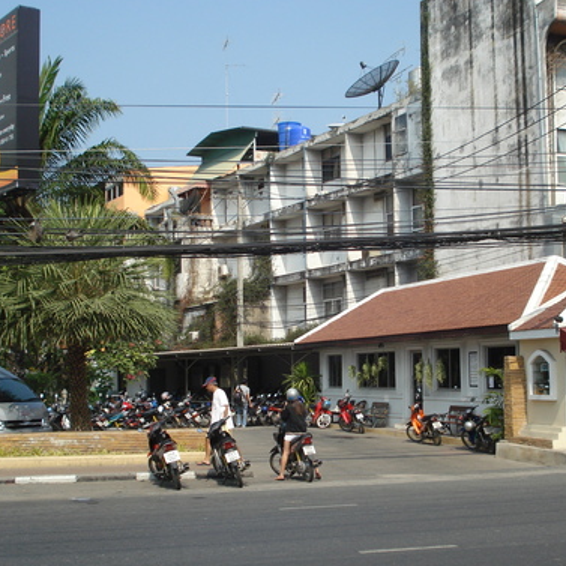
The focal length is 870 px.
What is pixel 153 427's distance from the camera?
16.2 metres

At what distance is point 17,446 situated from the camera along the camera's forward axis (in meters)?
18.1

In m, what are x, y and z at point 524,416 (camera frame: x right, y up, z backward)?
(5.83, -3.22, -20.65)

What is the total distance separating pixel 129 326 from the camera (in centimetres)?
1840

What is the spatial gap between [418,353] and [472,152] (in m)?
9.87

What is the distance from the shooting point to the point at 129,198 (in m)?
59.1

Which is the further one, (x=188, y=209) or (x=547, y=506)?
(x=188, y=209)

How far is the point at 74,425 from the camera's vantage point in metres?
20.4

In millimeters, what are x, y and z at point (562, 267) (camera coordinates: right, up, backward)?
(7672, 418, -23581)

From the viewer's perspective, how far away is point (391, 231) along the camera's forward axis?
125ft

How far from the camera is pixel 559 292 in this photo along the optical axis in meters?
22.2

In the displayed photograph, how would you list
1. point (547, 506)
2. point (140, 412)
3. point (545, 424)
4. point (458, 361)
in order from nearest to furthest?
point (547, 506), point (545, 424), point (458, 361), point (140, 412)

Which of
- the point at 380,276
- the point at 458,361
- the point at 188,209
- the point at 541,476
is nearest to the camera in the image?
the point at 541,476

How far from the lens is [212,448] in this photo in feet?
52.5

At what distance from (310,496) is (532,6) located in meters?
22.3

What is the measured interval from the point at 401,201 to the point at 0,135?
1960 cm

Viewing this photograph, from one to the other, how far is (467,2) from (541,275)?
15539 mm

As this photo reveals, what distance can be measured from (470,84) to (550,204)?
269 inches

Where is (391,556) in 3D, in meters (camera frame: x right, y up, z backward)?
(1.08, -2.75, -8.65)

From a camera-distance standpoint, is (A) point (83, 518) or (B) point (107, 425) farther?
(B) point (107, 425)

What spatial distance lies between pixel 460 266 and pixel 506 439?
14.5 meters

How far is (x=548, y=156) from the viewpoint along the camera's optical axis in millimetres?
29786

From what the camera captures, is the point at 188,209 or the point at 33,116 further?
the point at 188,209
